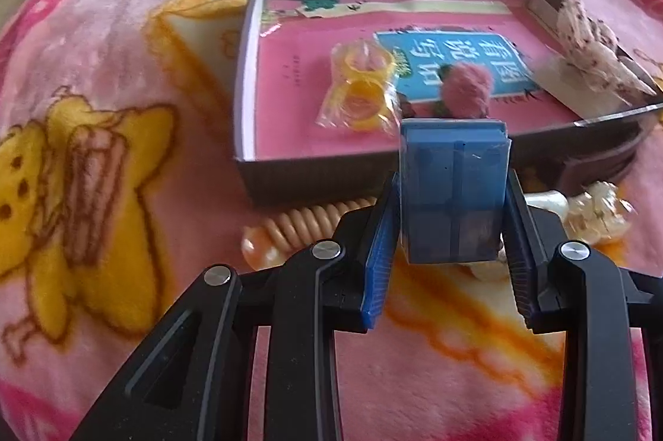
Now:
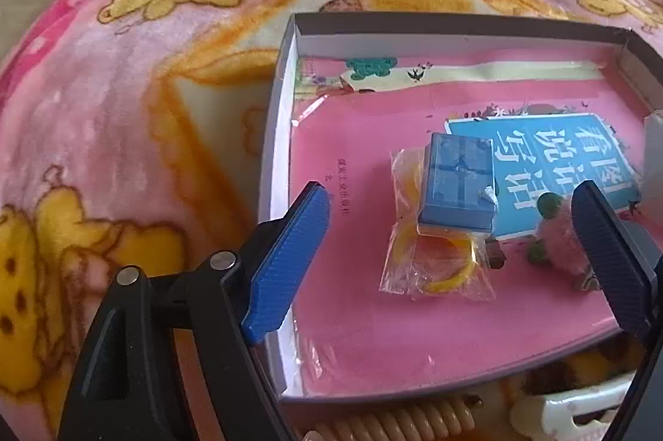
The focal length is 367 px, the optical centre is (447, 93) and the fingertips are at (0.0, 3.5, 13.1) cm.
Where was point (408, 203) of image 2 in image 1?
[340, 73]
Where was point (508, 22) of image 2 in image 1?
out of view
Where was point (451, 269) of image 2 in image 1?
[370, 111]
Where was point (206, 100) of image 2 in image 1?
[193, 27]
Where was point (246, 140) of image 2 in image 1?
[224, 49]
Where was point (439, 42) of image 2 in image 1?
out of view
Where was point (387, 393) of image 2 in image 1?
[313, 157]
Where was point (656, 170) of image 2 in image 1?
[549, 69]
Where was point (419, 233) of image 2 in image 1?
[347, 89]
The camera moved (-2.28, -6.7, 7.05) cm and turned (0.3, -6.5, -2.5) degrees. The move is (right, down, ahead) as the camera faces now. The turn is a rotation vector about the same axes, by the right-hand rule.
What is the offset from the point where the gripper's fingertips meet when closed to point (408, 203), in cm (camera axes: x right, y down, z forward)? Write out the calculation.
Same point in image 1: (340, 73)
Lens distortion: small
With the camera's turn undone = (340, 73) rotated by (-0.3, 6.5, 2.5) degrees = (385, 72)
Shift in y = 72 - 203 = -131 px
Pixels from centre = 72 - 93 = -21 px
Depth = (focal length * move down - pixels from centre * move ahead) / shift = (367 * (-6.7) - (-21) * 7.05) / (-131) = (-2458.9 - (-148.05)) / (-131) = -2310.85 / (-131) = 17.6 cm
Right of the camera ~ -2.0 cm
Down from the camera ~ 5.4 cm
From the fingertips = (right, down, depth) - fingertips = (-2.0, 5.4, 17.6) - (0.0, 3.5, 13.1) = (-2.0, 1.9, 4.5) cm
If I closed now, would that point be between the fingertips? no
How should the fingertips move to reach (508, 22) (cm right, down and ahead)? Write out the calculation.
Same point in image 1: out of view, so can't triangulate
Estimated depth ~ 28.5 cm
Right of the camera ~ 4.9 cm
Down from the camera ~ -5.7 cm
From the fingertips = (right, down, depth) - fingertips = (4.9, -5.7, 28.5) - (0.0, 3.5, 13.1) = (4.9, -9.2, 15.4) cm
If I closed now, would that point be between the fingertips? no
